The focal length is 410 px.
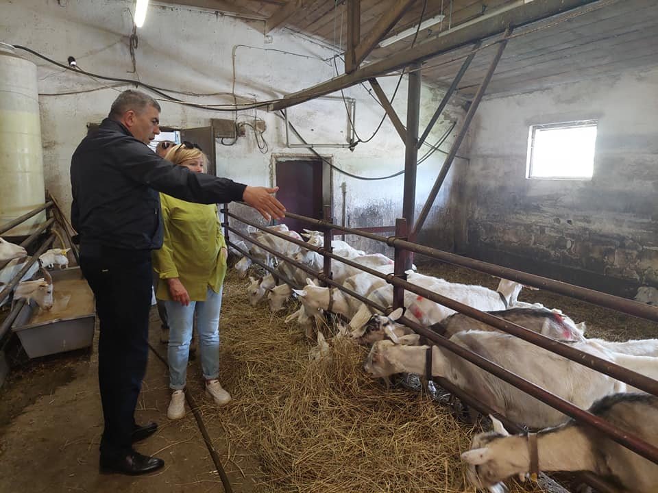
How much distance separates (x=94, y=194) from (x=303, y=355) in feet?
6.40

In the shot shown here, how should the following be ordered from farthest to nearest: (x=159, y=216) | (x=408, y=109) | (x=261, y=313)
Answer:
1. (x=261, y=313)
2. (x=408, y=109)
3. (x=159, y=216)

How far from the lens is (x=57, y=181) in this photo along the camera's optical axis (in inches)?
227

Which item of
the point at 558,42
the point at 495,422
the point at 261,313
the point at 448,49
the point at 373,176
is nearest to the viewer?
the point at 495,422

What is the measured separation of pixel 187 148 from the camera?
245 centimetres

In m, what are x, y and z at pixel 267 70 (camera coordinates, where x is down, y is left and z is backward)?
(-3.03, 1.06, -6.99)

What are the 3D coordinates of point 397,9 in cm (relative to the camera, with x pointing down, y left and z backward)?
(-186, -54, -318)

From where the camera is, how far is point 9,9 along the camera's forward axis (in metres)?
5.24

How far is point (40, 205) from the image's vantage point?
527cm

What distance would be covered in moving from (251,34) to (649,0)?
5.38 m

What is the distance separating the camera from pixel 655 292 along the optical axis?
224 inches

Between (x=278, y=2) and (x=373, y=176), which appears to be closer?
(x=278, y=2)

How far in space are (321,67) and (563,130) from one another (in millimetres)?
4343

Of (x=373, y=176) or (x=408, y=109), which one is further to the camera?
(x=373, y=176)

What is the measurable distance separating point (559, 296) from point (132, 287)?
6.30 meters

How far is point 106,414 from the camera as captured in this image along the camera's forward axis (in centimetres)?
200

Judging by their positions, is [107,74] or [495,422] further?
[107,74]

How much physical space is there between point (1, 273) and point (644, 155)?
307 inches

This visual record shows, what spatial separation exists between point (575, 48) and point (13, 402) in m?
7.12

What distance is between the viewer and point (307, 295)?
324 centimetres

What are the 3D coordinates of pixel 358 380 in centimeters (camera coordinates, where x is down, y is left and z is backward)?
(80, -17, -242)

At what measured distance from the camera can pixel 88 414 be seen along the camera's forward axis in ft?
8.73

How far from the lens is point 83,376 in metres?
3.15
